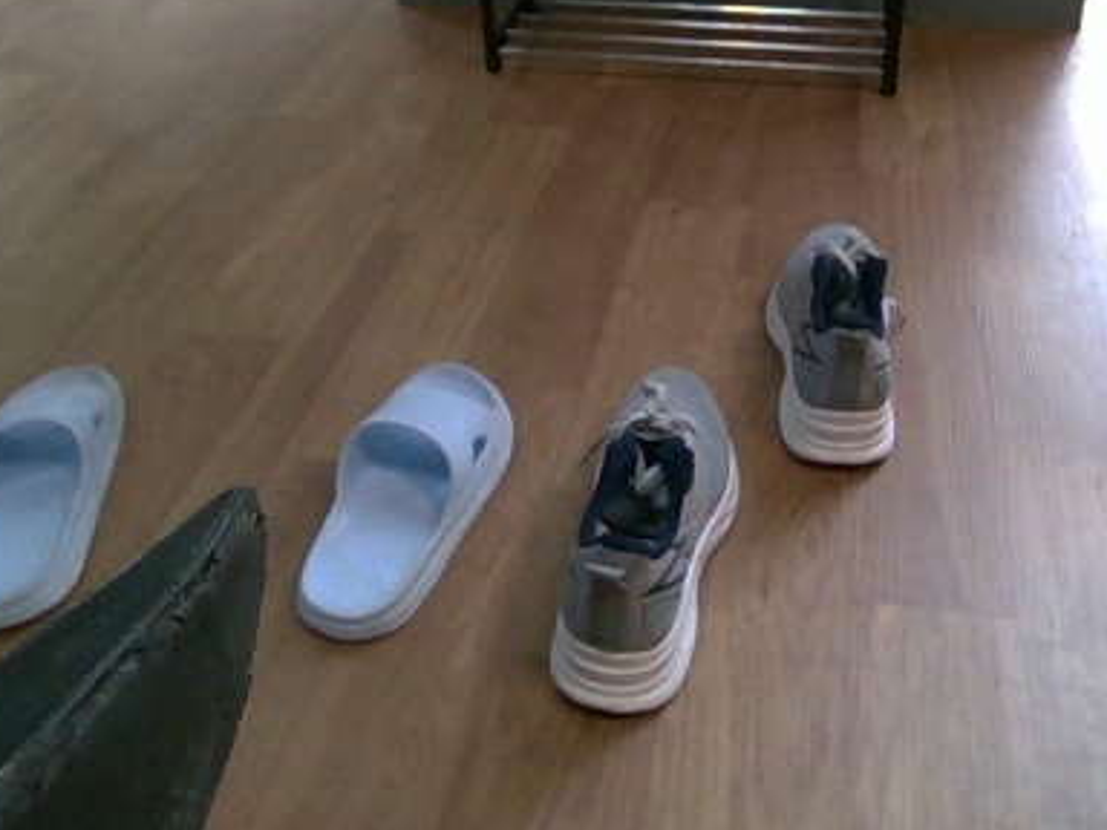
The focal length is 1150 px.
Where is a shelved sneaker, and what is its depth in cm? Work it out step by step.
Position in the image: (831, 315)
Edge pixels: (831, 226), (831, 462)
Span in pixels = 462 - 226 = 236 px
Real span ≈ 17.8 cm
Depth = focal length × real span / span in pixels = 1150 × 17.8 / 236 = 86.7 cm
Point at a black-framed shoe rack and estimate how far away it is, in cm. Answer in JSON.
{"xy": [825, 41], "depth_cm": 157.7}
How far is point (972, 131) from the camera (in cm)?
133.4
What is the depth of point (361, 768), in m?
0.661
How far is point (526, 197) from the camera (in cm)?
120.9
